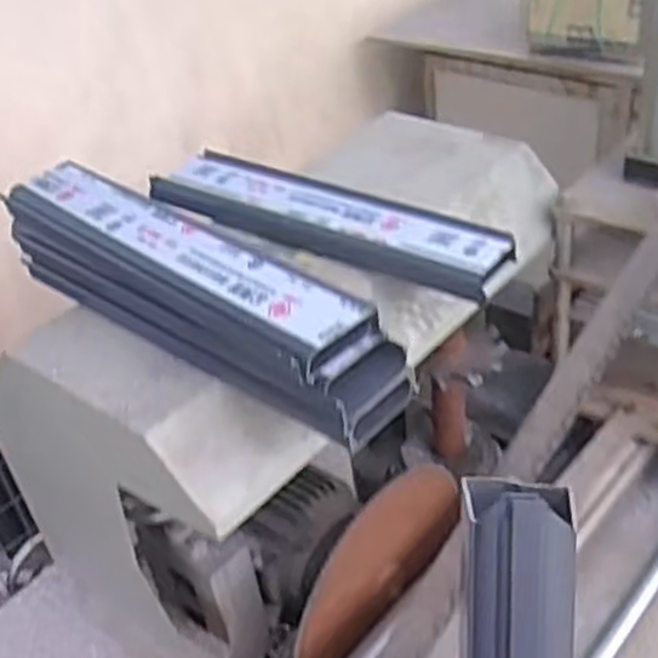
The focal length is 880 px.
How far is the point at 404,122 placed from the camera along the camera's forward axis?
103.5 centimetres

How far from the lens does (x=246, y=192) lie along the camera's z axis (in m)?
0.93

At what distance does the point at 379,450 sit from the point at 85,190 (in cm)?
63.8

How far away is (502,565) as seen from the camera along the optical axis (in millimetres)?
304

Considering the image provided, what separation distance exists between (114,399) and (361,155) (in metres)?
0.47

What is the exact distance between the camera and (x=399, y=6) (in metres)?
2.11

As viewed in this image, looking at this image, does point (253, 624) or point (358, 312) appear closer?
point (358, 312)

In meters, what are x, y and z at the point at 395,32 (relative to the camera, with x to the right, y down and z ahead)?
(0.159, -0.705, 2.136)

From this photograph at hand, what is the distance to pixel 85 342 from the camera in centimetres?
78.5

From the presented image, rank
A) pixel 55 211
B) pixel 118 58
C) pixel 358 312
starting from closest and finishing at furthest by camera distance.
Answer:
pixel 358 312
pixel 55 211
pixel 118 58

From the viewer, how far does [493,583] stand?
30.7cm

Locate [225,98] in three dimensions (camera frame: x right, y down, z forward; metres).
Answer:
(-0.202, -0.450, 1.753)

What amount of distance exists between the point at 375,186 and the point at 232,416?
40.0 cm

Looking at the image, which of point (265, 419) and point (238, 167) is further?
point (238, 167)

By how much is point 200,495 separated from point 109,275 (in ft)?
0.73

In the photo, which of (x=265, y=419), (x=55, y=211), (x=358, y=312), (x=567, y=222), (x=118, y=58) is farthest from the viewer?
(x=118, y=58)

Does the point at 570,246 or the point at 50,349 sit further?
the point at 570,246

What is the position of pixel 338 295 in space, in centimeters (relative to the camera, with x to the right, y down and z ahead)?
(0.7, -2.4, 64.7)

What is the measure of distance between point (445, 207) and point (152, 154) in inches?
33.33

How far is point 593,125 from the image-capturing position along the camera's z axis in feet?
5.70

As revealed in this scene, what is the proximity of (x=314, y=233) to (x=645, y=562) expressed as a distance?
0.50 metres

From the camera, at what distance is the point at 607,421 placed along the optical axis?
1.04 meters

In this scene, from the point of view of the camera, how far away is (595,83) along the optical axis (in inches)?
66.45
